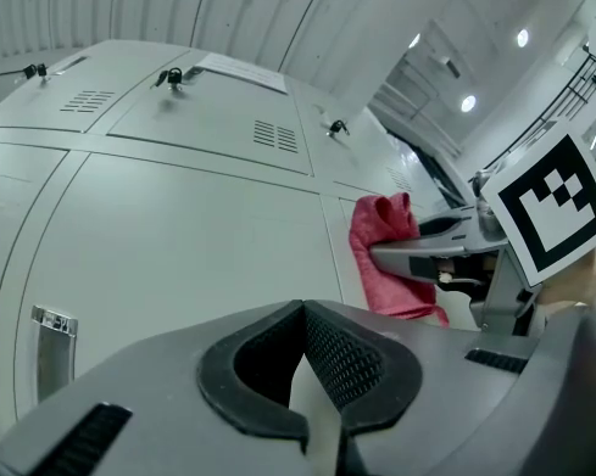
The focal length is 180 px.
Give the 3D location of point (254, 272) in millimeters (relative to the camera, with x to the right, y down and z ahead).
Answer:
(-35, 28, 144)

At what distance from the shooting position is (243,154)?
0.196m

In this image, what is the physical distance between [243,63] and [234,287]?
1.806 ft

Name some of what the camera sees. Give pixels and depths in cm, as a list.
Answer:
- red cloth (388, 292): 16.7 cm

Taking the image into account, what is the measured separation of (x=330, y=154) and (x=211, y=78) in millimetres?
279

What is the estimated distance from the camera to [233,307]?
0.126 m

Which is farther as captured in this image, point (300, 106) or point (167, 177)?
point (300, 106)

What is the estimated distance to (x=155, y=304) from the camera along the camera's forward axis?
0.103 metres

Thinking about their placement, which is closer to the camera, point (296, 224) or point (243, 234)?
point (243, 234)

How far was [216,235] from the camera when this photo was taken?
5.62 inches

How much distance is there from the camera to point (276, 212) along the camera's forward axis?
18.0cm

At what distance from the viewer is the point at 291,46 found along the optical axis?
94.5 centimetres

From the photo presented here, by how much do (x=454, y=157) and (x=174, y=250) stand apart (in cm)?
619.5

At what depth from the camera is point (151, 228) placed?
0.120 m

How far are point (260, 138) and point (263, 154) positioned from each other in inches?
1.37

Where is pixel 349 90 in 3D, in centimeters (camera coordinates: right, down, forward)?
(40.4, -112.4, 111.1)

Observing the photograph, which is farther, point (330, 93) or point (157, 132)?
point (330, 93)

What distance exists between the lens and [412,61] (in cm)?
246.1
